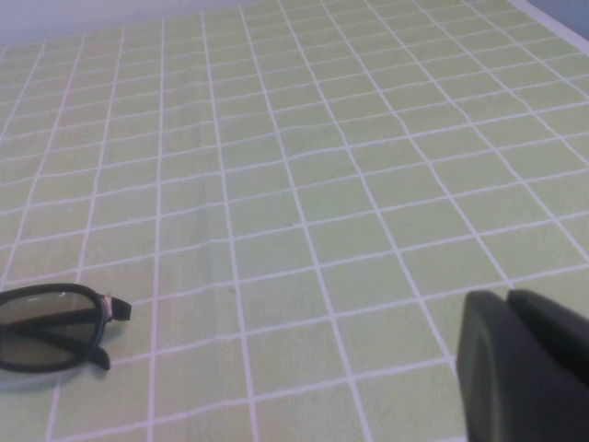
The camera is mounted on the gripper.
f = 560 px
<question>Distance of point column 494, row 24 from the lens? Answer in cm. Roughly is fine.</question>
<answer>~56 cm.</answer>
<question>How far are point column 423, row 199 and point column 241, row 98 from each other? Answer in cm. Roughly is fine.</question>
<answer>~22 cm.</answer>
<question>Which has the larger depth value, point column 155, row 314 or point column 197, row 203?</question>
<answer>Point column 197, row 203.</answer>
<question>Camera-to-point column 177, row 350 range? Answer in cm. Roughly is fine.</question>
<answer>~30 cm.</answer>
<question>Could you estimate how far point column 277, row 364 is from the camera? Answer in cm. Roughly is fine.</question>
<answer>~28 cm.</answer>
<question>Distance from point column 277, row 364 to point column 494, row 24? Answer in cm. Roughly is fine.</question>
<answer>~44 cm.</answer>
